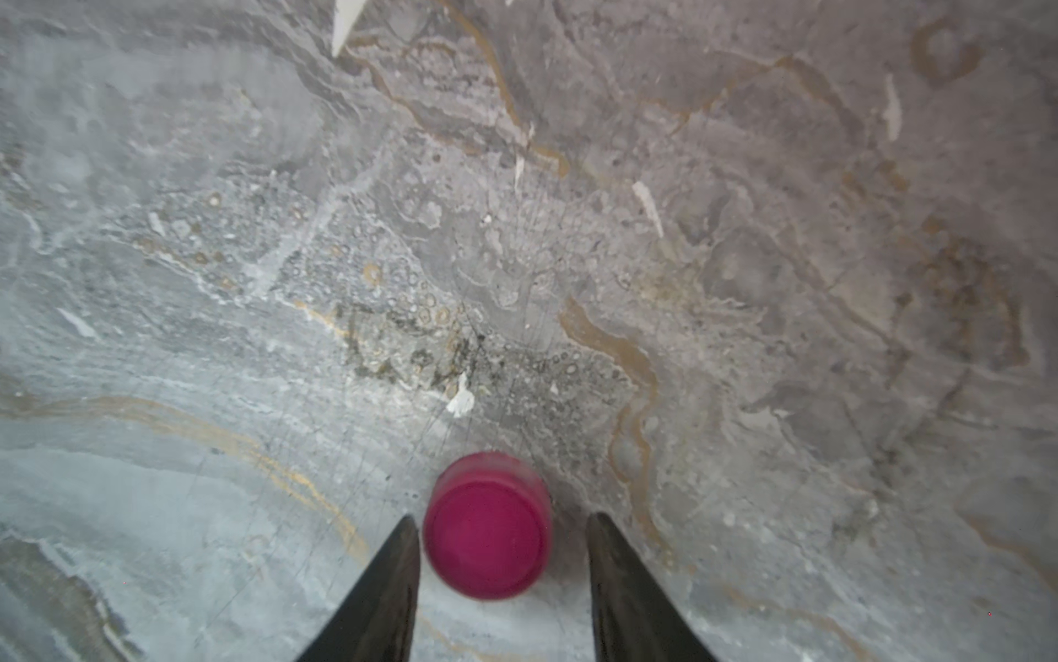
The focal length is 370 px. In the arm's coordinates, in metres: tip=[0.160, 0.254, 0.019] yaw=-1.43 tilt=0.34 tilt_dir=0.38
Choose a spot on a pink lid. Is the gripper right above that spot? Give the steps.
Pink lid: pixel (486, 530)
Going straight down, the gripper lands at: (510, 537)
Offset right in the picture: about -0.004 m
Offset up in the picture: about 0.010 m
Picture right, in the arm's axes = (cos(yaw), sin(yaw)) = (cos(-1.43), sin(-1.43)) = (0.140, -0.990)
Picture up, in the arm's axes = (-sin(yaw), cos(yaw)) = (0.990, 0.140)
Move = offset right * picture right + offset up * picture up = -0.004 * (0.140, -0.990) + 0.010 * (0.990, 0.140) = (0.009, 0.005) m
Target = tip + move = (0.160, 0.254) + (0.009, 0.005) = (0.169, 0.259) m
Distance to move = sqrt(0.009^2 + 0.005^2) = 0.010 m
Lined up (within 0.02 m)? 0.010 < 0.02, so yes
